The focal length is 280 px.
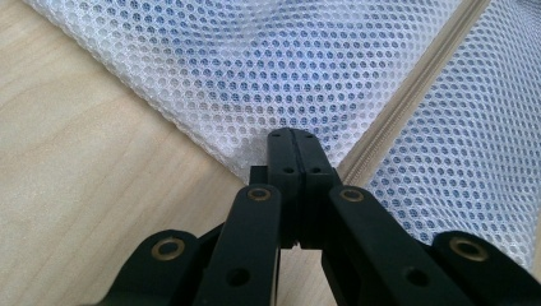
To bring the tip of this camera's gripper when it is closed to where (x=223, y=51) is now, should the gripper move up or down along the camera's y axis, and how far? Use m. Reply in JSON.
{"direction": "up", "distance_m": 0.041}

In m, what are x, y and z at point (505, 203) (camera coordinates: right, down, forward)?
(0.102, 0.022, 0.119)

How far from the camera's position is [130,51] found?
0.328ft

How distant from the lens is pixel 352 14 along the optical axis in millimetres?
126

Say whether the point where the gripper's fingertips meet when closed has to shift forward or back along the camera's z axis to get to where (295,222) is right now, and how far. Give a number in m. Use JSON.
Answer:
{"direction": "back", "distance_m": 0.034}

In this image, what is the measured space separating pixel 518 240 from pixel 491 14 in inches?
4.36

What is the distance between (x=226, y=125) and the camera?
9.7 cm

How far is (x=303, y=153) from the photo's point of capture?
8.5 centimetres

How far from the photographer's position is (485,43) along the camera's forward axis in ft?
0.450

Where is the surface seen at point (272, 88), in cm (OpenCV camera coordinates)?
(0.1, -2.4, 10.2)

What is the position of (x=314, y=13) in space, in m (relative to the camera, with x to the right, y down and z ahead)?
(0.019, -0.062, 0.122)

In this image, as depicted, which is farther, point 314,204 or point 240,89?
point 240,89

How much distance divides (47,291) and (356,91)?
12.4 centimetres

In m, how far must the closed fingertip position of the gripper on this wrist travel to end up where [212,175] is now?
0.033

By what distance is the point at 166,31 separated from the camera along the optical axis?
103mm

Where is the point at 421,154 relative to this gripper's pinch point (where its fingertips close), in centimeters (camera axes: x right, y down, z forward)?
(5.5, -0.1, 0.6)

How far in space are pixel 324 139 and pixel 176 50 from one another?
6.5cm

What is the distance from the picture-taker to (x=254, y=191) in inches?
2.73

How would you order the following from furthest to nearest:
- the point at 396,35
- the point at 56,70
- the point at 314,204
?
the point at 396,35 > the point at 56,70 > the point at 314,204

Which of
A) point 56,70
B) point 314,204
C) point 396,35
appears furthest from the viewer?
point 396,35

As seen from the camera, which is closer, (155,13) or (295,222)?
(295,222)

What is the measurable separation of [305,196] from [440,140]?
8.3 centimetres

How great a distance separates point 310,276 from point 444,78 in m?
0.105

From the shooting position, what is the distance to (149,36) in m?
0.101

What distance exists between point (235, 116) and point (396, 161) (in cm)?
6.5

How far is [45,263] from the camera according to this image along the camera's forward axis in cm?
8.5

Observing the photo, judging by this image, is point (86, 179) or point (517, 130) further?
point (517, 130)
